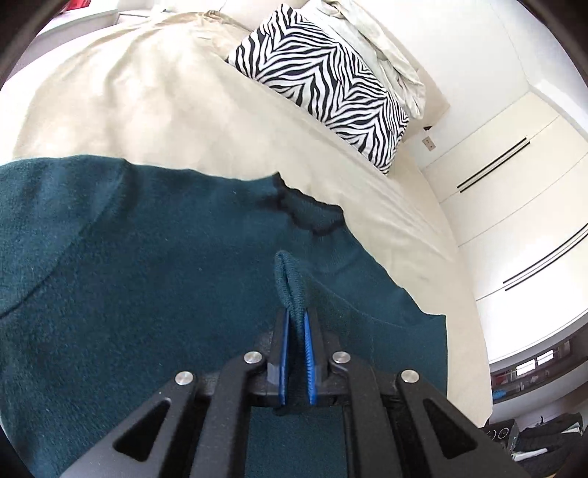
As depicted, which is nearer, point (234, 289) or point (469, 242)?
point (234, 289)

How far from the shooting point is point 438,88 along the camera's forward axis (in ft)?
4.34

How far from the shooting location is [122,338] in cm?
12.9

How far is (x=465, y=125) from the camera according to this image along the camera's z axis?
1.58 metres

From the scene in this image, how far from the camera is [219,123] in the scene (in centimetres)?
32.6

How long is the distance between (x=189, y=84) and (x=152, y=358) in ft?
1.54

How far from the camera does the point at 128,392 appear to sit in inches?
4.30

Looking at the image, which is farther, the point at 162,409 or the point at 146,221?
the point at 146,221

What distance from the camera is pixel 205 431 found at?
0.04 meters

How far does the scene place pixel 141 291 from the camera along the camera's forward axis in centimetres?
16.0

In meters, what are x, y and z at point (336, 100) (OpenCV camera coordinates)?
(0.133, -0.442, 0.548)

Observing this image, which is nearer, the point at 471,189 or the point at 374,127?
the point at 374,127

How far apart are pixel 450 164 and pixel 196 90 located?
2.54 metres

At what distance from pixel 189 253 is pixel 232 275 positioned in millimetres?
47

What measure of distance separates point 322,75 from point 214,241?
586mm

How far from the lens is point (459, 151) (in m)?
1.79

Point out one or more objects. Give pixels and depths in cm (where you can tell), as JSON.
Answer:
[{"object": "crumpled pale cloth", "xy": [382, 48]}, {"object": "beige bed cover", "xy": [129, 103], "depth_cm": 21.6}, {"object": "zebra-print pillow", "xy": [327, 81], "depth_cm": 51.1}, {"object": "dark teal knitted sweater", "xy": [147, 265], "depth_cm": 17.3}]

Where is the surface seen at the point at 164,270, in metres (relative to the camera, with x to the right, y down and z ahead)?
(-0.113, 0.017, 0.181)
